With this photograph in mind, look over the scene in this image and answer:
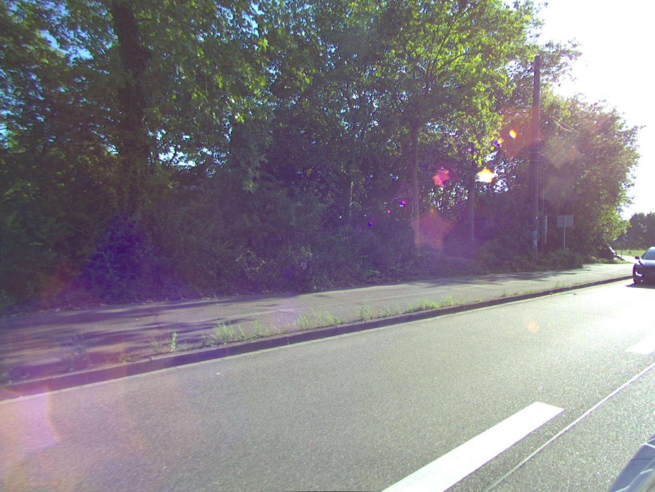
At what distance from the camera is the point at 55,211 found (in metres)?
8.34

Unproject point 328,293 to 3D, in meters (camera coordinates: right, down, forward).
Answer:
(0.02, 1.15, 10.19)

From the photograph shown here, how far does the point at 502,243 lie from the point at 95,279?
18.3 metres

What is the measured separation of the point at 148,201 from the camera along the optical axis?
9277 mm

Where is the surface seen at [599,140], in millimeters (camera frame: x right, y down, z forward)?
(23114, -8674, 34294)

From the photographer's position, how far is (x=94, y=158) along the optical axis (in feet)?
29.6

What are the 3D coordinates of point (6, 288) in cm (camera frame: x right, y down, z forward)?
(-600, 75, 767)

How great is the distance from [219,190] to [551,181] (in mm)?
36450

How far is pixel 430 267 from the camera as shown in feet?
50.9

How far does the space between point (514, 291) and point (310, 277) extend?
573 cm

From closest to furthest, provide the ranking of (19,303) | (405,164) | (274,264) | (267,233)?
(19,303), (274,264), (267,233), (405,164)

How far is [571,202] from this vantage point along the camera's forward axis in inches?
1488

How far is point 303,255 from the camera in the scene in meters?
11.1

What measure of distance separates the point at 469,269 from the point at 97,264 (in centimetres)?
1351

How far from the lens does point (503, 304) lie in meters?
10.2

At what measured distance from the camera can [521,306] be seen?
31.8 ft

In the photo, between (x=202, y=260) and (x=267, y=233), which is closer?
(x=202, y=260)

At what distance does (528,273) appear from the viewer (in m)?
17.1

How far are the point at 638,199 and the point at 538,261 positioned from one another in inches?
1161

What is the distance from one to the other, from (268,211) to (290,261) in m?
3.21

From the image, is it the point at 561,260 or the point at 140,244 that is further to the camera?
the point at 561,260

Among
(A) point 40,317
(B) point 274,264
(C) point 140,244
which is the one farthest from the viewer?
(B) point 274,264
